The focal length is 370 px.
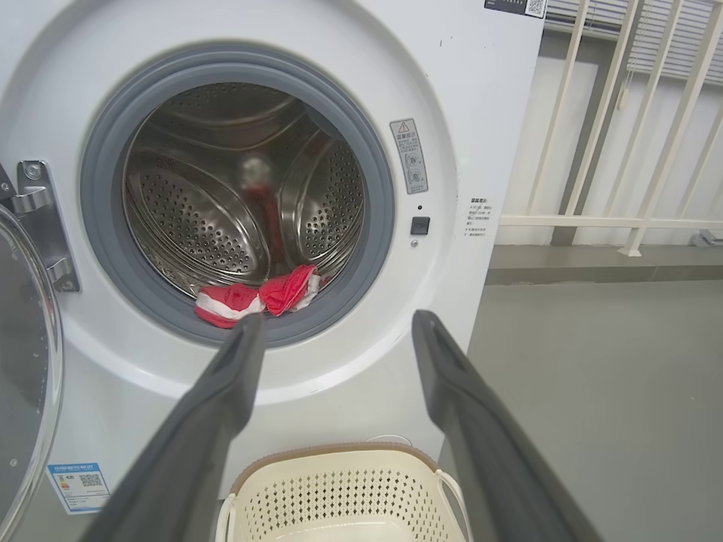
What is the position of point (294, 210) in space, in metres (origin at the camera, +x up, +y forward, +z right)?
(0.126, 0.758, -0.140)

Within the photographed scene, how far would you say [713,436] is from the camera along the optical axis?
0.786 meters

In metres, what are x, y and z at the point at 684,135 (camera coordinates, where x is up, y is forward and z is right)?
(0.543, 1.472, 1.291)

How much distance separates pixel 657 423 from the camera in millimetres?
812

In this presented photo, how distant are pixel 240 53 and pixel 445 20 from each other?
19.6 centimetres

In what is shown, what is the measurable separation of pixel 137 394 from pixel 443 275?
16.08 inches

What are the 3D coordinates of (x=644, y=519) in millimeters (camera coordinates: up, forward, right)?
(-409, 611, 466)

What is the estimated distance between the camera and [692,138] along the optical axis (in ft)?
4.859

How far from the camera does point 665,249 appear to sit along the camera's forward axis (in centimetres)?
163.7

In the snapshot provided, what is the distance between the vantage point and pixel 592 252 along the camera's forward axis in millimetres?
1612

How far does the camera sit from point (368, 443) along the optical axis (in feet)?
1.781

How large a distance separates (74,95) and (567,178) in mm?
1660

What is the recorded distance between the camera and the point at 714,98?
142.9 centimetres

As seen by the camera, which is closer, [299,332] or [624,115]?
[299,332]

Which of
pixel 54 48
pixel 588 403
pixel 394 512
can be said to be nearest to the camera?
pixel 54 48

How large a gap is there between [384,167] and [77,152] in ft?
1.018

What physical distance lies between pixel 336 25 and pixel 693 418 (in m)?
1.065

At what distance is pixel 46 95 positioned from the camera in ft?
0.983

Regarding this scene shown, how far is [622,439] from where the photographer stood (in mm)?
770

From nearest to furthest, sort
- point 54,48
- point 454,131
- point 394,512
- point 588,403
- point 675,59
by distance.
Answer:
point 54,48 → point 454,131 → point 394,512 → point 588,403 → point 675,59

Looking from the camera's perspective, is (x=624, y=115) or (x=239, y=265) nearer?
(x=239, y=265)

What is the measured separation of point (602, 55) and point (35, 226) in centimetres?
173.5

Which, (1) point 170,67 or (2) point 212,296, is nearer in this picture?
(1) point 170,67
